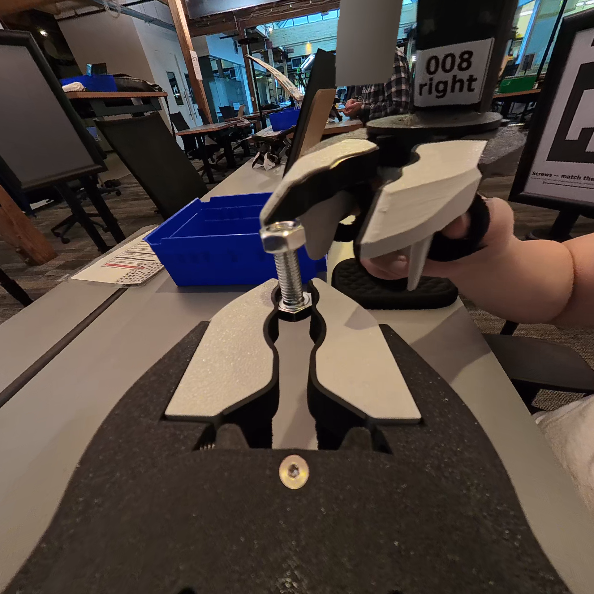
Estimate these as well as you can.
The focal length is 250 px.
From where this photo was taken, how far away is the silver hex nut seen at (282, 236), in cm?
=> I'd say 8.9 cm.
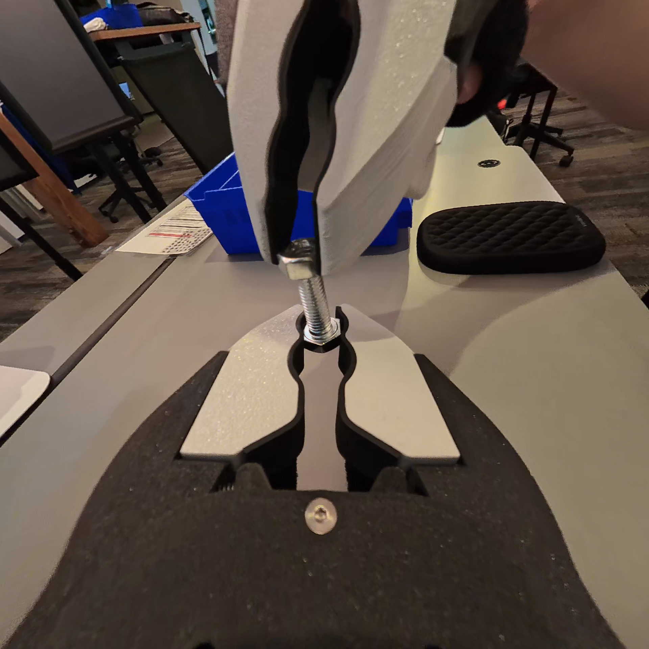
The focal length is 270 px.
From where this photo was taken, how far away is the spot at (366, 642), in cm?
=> I'd say 3.7 cm.
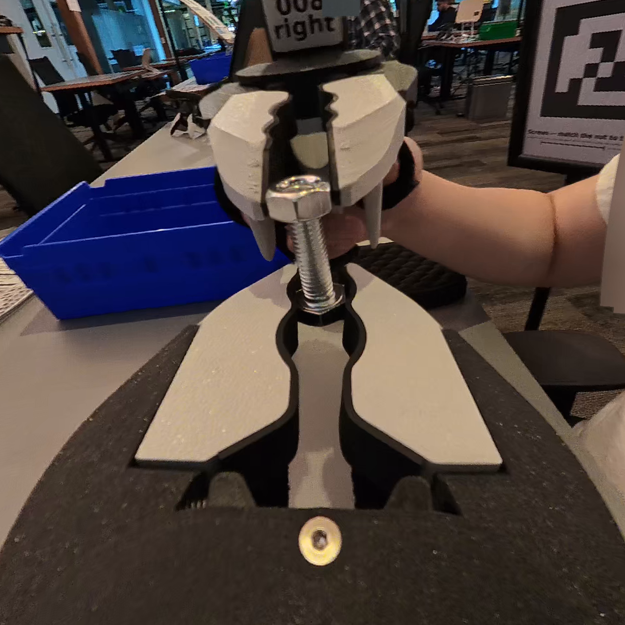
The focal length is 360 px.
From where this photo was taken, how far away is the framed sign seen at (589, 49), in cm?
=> I'd say 48.9 cm.
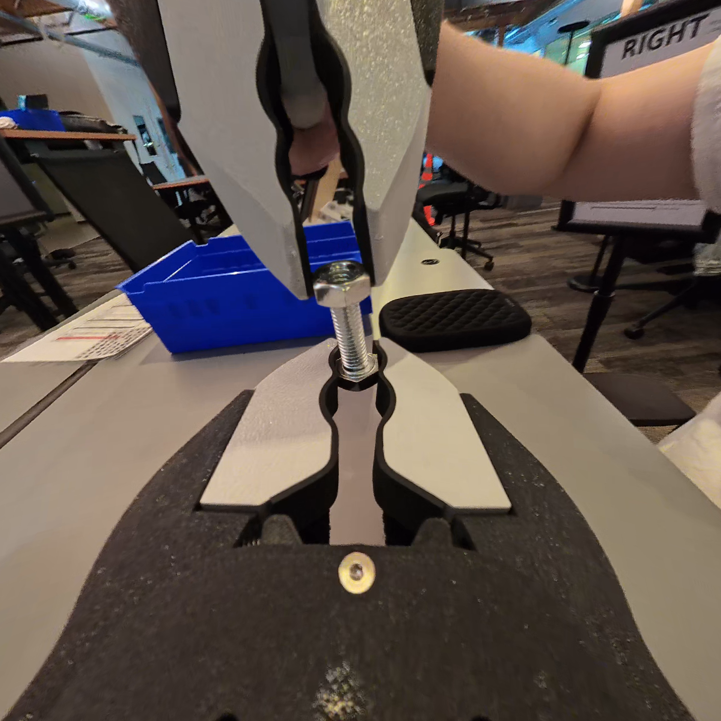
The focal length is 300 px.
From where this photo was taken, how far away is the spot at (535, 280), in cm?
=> I'd say 208.6 cm.
